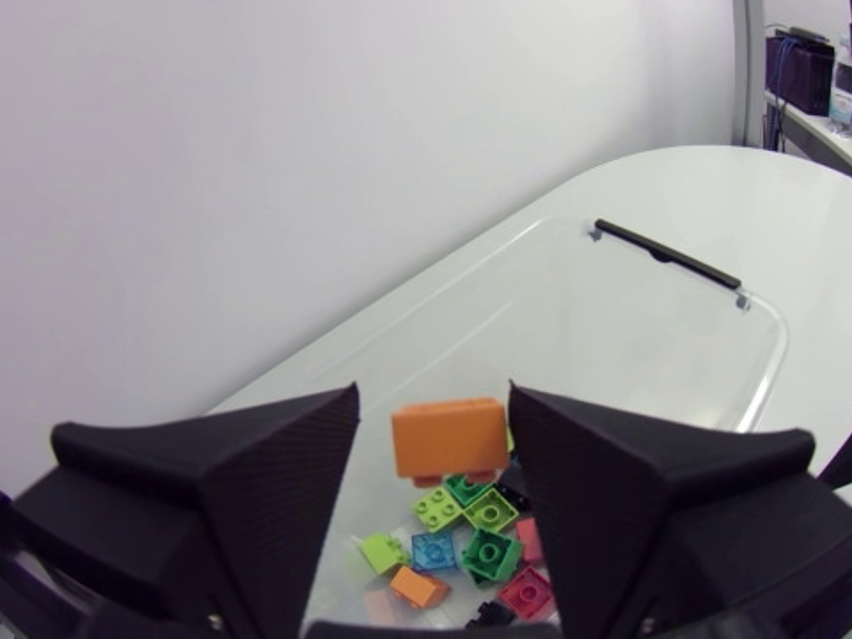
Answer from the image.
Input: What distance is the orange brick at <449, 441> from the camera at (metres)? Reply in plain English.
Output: Along the camera's viewing axis, the orange brick at <449, 441> is 0.099 metres out.
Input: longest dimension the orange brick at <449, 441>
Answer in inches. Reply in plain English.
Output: Tip to tip, the orange brick at <449, 441> measures about 1.2 inches.
